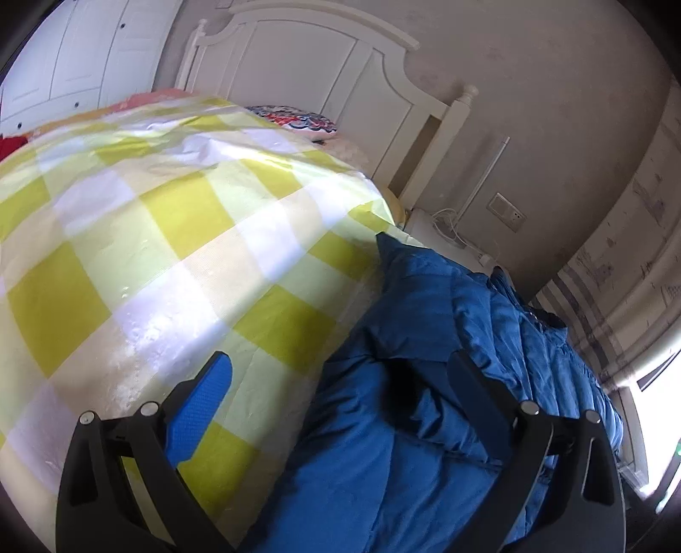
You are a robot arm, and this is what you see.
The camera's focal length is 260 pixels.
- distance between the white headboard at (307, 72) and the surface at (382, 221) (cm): 92.5
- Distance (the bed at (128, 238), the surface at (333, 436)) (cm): 16.1
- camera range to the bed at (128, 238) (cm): 12.0
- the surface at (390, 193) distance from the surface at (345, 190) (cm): 68.4
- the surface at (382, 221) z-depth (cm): 37.3
